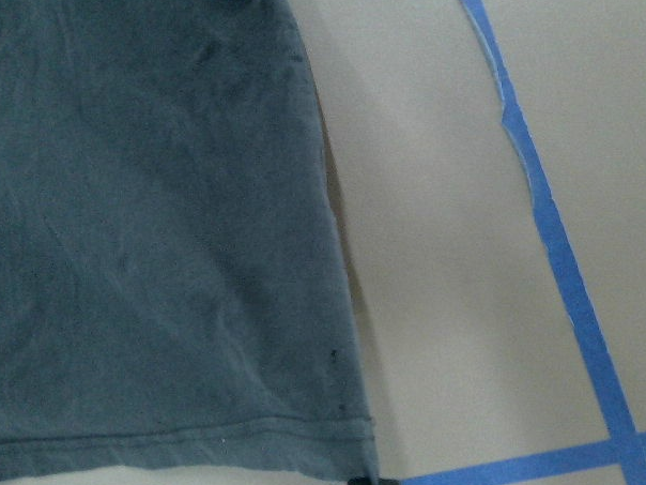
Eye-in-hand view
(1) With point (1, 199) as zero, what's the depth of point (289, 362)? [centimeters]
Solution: -6.6
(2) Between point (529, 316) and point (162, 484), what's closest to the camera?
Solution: point (529, 316)
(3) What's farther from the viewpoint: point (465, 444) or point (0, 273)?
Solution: point (0, 273)
